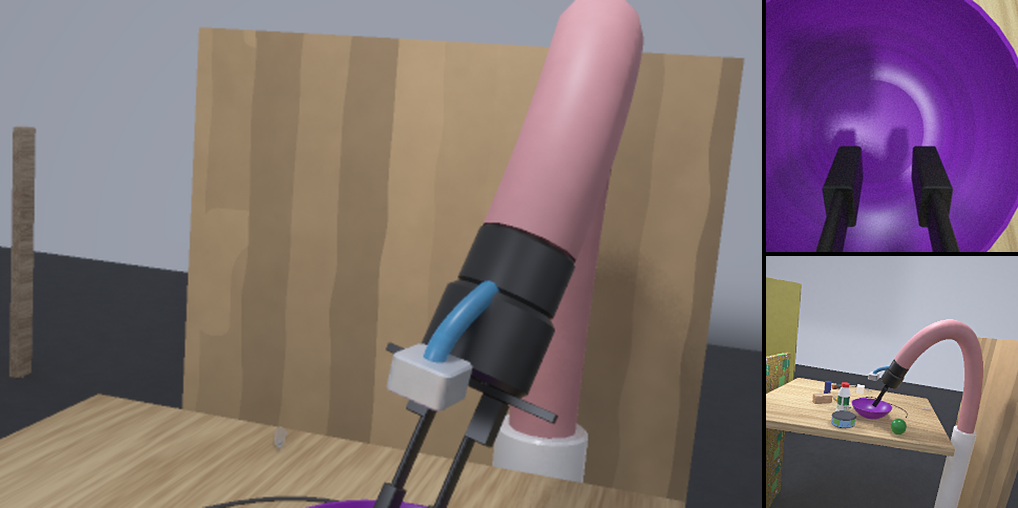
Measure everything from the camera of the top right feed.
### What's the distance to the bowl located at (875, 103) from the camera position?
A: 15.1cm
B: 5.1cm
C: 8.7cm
A

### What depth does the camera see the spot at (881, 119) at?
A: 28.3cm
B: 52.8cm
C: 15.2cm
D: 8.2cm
C

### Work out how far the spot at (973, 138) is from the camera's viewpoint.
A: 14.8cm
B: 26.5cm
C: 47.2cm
A

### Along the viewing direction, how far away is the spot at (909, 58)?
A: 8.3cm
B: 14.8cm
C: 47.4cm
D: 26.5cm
B

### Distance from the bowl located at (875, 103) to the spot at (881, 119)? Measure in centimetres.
1.1cm

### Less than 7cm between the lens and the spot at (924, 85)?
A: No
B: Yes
A

